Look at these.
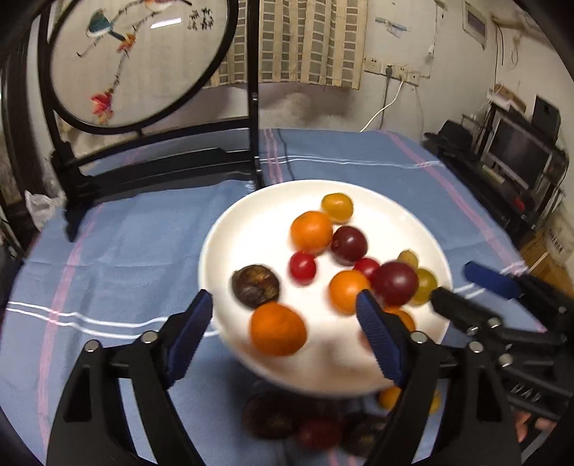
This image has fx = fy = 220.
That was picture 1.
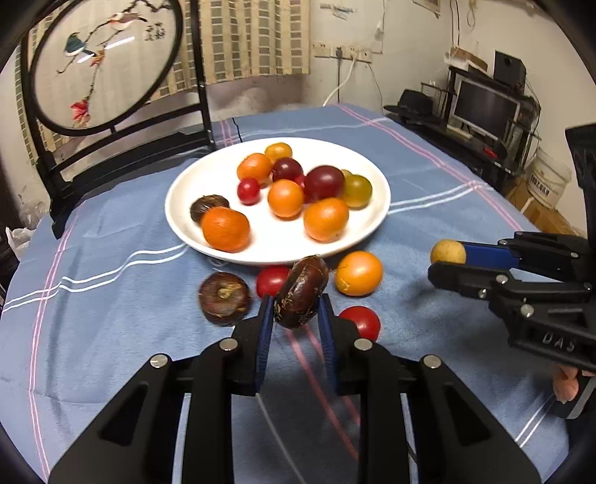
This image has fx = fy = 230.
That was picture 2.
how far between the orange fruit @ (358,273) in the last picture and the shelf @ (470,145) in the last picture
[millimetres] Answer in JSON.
{"result_mm": 1023}

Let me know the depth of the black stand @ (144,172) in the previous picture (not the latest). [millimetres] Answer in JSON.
{"result_mm": 287}

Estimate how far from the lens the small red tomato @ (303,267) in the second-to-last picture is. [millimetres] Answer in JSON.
{"result_mm": 196}

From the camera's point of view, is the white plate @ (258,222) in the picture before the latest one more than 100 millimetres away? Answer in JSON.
{"result": true}

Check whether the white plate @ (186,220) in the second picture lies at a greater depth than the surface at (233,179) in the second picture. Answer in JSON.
{"result": false}

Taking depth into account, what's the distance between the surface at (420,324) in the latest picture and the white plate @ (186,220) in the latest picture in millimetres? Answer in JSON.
{"result_mm": 245}

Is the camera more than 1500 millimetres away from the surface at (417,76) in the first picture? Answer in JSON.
{"result": false}

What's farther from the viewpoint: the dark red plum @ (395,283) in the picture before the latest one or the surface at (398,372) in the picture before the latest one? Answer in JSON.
{"result": "dark red plum @ (395,283) in the picture before the latest one"}

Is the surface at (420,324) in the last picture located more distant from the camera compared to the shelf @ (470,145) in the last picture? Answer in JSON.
{"result": false}

